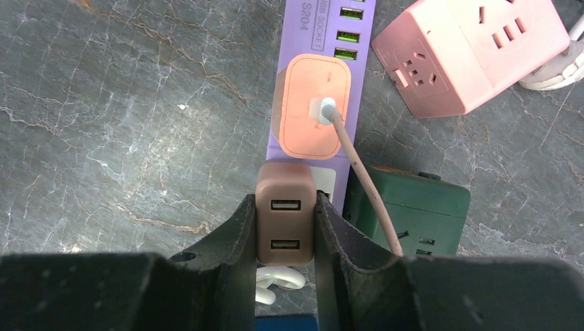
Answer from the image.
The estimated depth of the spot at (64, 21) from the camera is 18.4 cm.
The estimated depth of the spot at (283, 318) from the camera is 21.0 cm.
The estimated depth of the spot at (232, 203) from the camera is 20.2 cm.
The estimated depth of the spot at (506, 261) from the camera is 3.4 cm.
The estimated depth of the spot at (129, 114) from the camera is 19.2 cm.
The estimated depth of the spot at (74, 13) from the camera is 18.3 cm.
